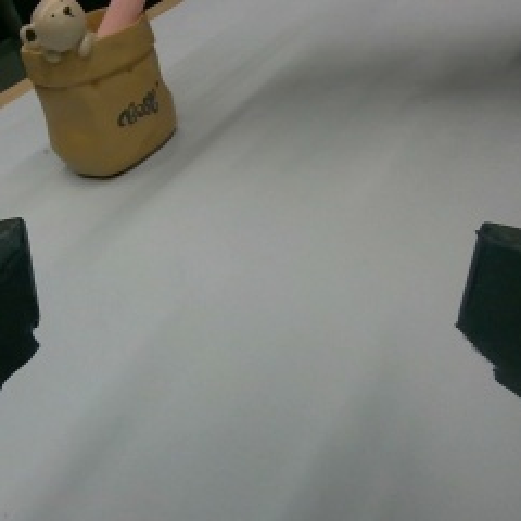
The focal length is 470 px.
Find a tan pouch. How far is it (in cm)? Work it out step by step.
Pixel: (105, 92)
Opposite edges: (89, 52), (125, 170)
Span in pixels = √((125 - 89)² + (170 - 52)²) = 123 px
Actual span ≈ 7.0 cm
Depth = focal length · actual span / span in pixels = 470 · 7.0 / 123 = 26.7 cm
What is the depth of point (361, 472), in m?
0.140
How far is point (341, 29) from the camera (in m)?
0.401
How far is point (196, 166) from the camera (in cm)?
28.8
